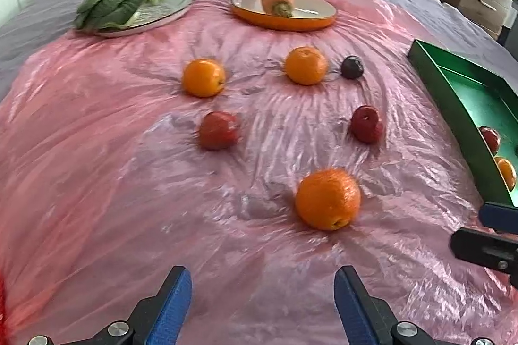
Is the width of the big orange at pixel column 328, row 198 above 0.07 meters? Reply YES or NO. NO
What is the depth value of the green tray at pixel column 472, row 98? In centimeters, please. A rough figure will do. 33
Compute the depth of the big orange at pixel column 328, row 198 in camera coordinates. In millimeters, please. 185
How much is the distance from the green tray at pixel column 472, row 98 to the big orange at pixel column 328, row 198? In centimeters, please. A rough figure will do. 34
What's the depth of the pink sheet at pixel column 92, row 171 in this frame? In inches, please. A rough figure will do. 8
